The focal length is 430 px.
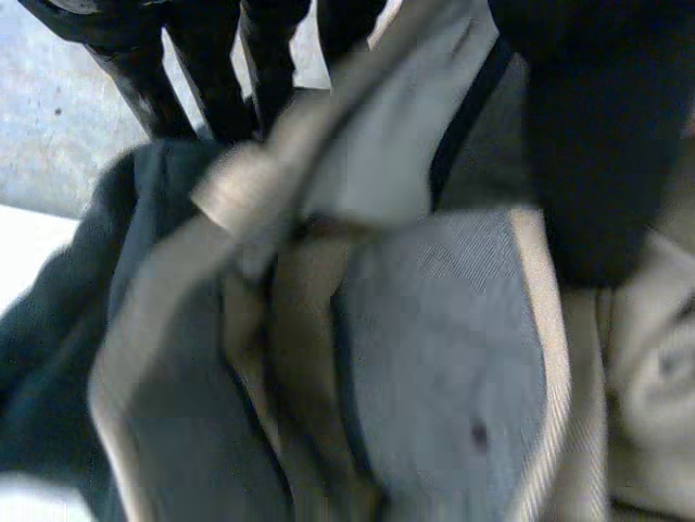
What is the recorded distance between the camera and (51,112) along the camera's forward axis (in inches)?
18.63

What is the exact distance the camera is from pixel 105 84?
1.519 feet

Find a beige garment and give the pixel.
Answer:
(434, 325)

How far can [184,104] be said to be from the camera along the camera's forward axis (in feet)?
1.547

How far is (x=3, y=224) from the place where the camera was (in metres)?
0.510

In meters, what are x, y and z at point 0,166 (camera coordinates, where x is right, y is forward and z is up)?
(-0.407, 0.494, 0.114)

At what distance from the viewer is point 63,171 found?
49.5cm

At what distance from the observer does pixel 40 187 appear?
50.2 centimetres

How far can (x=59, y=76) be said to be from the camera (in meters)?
0.460

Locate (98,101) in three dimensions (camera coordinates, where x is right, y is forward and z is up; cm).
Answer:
(-27.8, 46.9, 18.1)

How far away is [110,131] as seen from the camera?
480 millimetres
